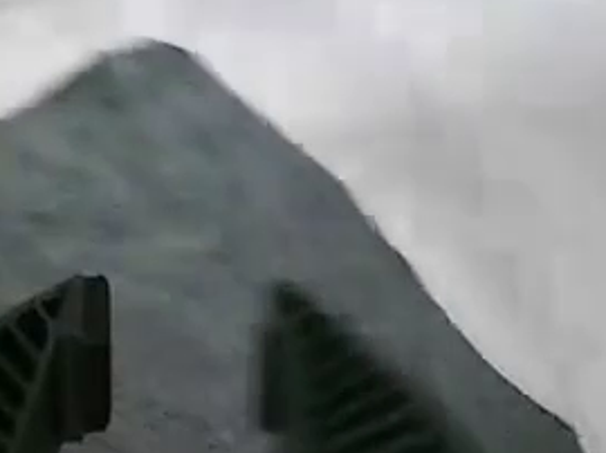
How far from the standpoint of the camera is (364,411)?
0.108m

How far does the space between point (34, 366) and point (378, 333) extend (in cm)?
11.2

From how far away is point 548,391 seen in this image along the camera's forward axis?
22.1 cm

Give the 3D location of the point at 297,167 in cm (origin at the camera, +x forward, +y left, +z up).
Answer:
(19.0, 0.1, 1.1)

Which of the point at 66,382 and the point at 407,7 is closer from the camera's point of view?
the point at 66,382

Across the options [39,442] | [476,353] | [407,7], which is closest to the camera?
[39,442]

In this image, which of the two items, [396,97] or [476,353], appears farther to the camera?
[476,353]

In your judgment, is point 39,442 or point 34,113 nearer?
point 39,442

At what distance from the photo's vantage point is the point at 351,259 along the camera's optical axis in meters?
0.203

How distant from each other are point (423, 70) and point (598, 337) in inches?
2.76

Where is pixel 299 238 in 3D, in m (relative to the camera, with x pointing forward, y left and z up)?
(0.200, 0.001, -0.002)

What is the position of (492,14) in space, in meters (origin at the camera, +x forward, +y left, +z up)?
(0.169, -0.031, 0.035)

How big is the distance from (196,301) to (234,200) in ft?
0.093

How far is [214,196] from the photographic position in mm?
195

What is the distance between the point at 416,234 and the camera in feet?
0.649

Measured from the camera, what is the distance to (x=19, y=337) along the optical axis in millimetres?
115

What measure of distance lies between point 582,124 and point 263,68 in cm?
5.6

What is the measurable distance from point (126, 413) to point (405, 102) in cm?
10.3

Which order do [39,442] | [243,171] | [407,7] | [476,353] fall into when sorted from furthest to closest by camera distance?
[476,353], [243,171], [407,7], [39,442]

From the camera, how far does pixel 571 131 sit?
0.182 meters

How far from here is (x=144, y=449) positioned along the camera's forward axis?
242 mm

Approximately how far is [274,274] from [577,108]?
0.218 ft

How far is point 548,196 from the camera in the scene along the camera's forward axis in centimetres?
19.1
